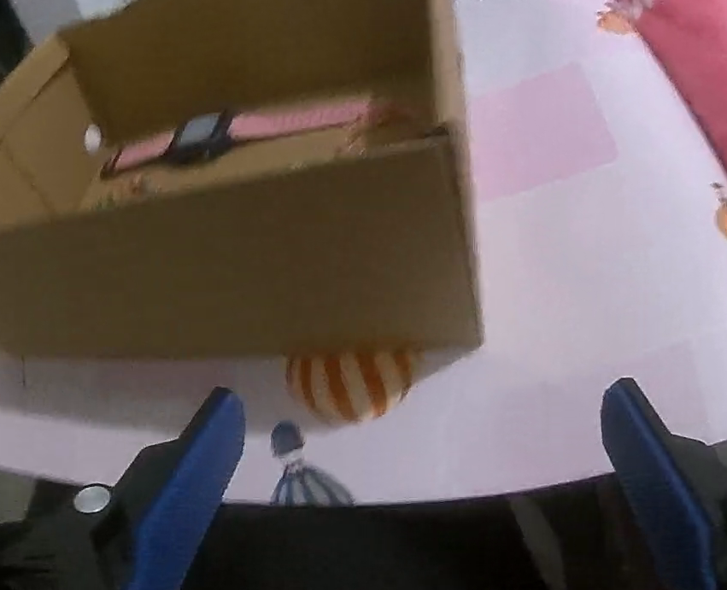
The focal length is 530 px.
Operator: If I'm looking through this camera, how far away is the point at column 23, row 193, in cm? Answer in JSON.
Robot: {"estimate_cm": 30.8}
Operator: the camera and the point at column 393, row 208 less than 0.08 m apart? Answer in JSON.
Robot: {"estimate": false}
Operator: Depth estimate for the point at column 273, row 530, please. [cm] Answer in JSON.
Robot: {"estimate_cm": 20.1}
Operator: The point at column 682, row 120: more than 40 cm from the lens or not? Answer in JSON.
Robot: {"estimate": false}
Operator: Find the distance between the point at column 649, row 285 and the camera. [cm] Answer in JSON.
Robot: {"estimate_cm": 19.8}
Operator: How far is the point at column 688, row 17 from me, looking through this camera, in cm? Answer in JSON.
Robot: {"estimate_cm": 27.0}
